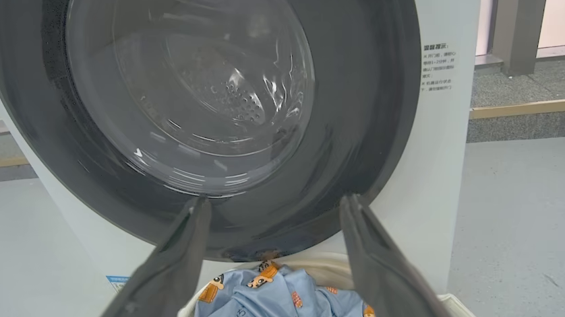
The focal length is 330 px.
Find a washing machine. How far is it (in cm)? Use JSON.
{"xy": [230, 54], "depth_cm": 41.5}
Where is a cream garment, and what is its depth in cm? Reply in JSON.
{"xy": [326, 264], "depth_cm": 49.0}
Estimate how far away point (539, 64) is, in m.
1.180
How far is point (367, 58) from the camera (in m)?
0.309
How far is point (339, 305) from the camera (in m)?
0.466
